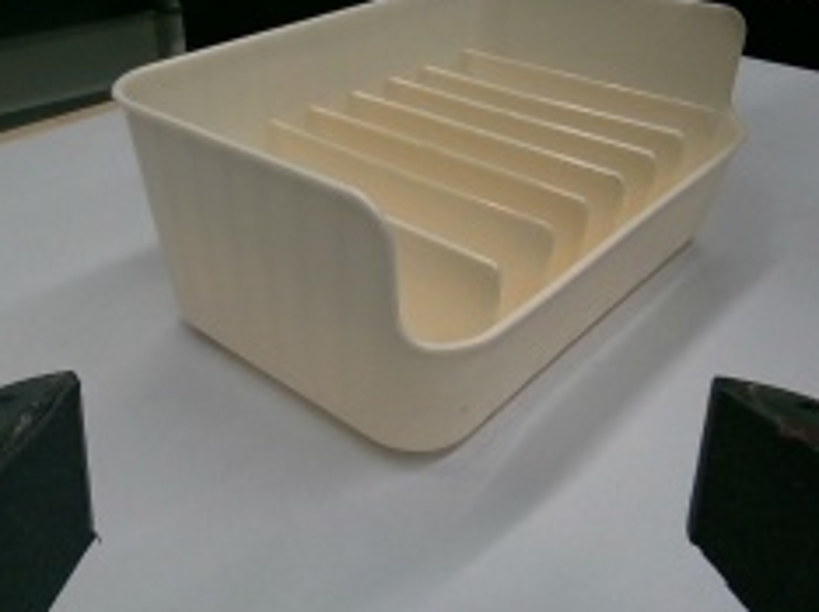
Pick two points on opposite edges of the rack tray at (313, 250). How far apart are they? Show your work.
Real size ≈ 24.0 cm
Edge pixels: (176, 291), (738, 130)
Size in the image = √((738 - 176)² + (291 - 130)²) = 585 px
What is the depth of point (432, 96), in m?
0.33
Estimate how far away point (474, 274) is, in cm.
22.2
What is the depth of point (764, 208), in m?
0.37
